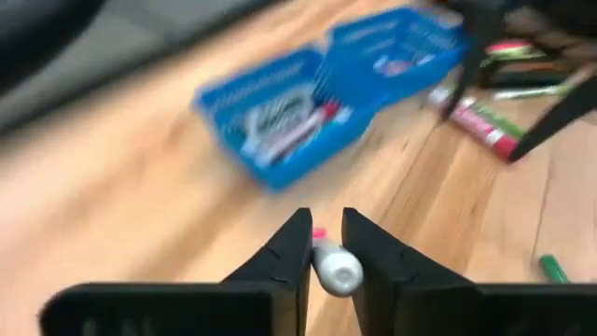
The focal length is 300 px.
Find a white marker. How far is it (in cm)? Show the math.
Position in the image: (337, 265)
Edge pixels: (318, 277), (345, 249)
Apparent size = sqrt((345 - 318)^2 + (277 - 249)^2) = 39 px
True size ≈ 1.0 cm
Distance from the camera = focal length * true size / apparent size = 300 * 1.0 / 39 = 7.7 cm
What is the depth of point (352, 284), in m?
0.075
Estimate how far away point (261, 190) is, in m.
0.276
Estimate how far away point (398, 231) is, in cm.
26.1
